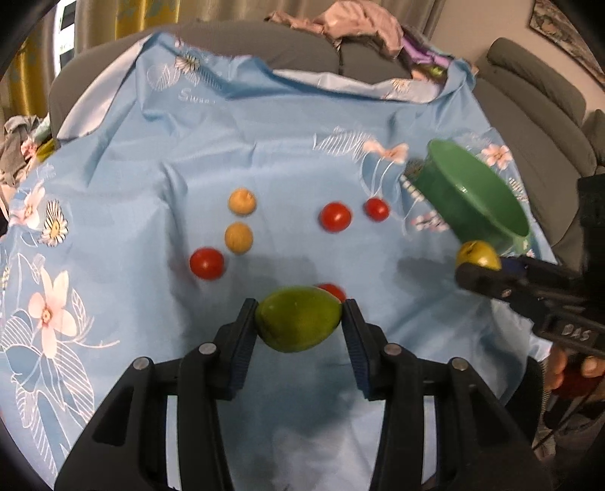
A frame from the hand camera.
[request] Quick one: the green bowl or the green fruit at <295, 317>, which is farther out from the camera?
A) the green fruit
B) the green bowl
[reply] B) the green bowl
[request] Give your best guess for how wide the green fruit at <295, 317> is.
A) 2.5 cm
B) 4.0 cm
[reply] B) 4.0 cm
